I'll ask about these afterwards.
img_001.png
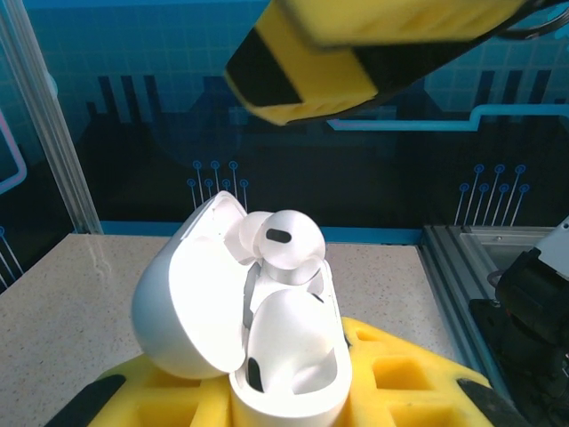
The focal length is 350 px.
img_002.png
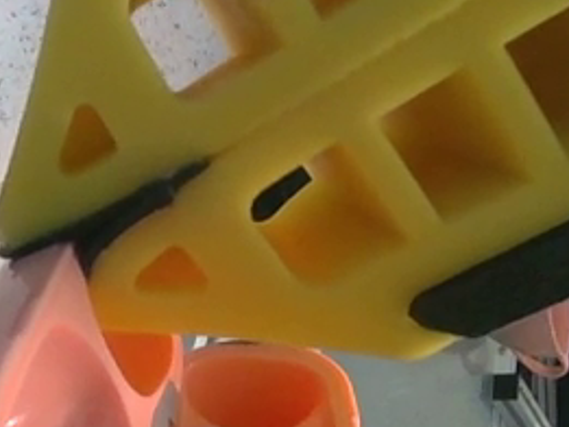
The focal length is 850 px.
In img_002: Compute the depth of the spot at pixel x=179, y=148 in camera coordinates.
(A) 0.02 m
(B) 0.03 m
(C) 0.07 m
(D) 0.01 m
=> C
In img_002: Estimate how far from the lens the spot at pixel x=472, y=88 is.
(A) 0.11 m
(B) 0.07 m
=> B
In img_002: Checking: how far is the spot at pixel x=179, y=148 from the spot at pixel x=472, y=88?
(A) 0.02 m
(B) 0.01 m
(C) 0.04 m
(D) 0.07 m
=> A
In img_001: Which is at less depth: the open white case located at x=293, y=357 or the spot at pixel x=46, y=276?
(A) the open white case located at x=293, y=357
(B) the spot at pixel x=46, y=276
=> A
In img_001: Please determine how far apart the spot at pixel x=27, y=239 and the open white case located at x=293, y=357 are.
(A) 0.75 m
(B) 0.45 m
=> A
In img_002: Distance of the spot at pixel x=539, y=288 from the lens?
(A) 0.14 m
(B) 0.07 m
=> B
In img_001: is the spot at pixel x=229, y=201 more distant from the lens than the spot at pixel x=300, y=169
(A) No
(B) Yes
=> A
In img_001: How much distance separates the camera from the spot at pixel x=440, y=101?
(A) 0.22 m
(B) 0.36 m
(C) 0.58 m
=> C
